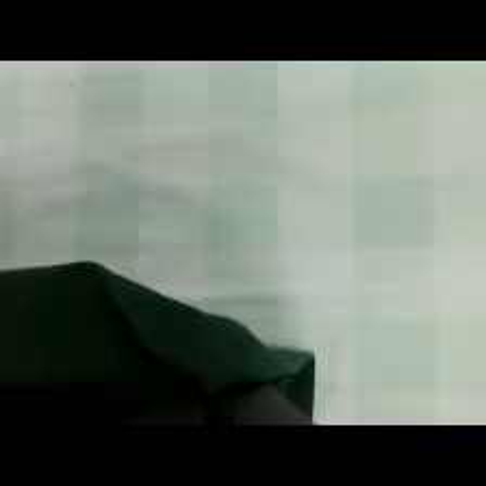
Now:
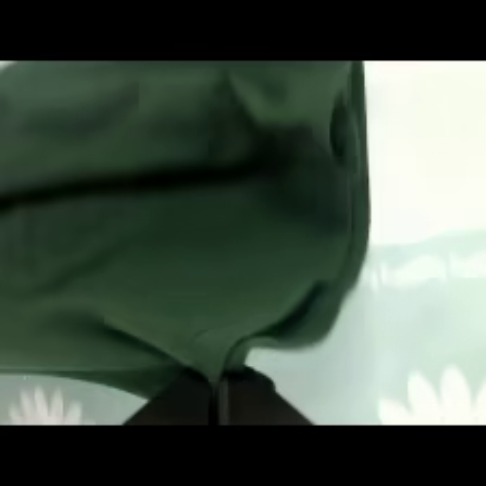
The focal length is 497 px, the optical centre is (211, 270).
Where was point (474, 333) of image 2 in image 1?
out of view
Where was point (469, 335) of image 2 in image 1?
out of view
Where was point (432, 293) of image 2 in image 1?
out of view
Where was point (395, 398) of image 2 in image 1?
out of view
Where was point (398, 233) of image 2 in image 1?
out of view
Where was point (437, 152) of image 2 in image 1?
out of view
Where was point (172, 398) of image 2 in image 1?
on the gripper
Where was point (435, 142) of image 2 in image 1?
out of view
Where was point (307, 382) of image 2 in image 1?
out of view
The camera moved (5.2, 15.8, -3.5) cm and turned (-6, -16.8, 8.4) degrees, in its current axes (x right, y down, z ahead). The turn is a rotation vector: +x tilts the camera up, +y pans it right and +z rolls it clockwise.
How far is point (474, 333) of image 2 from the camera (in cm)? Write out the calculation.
In image 1: out of view, so can't triangulate
Estimated depth ≈ 26.7 cm
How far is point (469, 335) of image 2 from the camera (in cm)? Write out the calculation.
In image 1: out of view, so can't triangulate
Estimated depth ≈ 26.8 cm
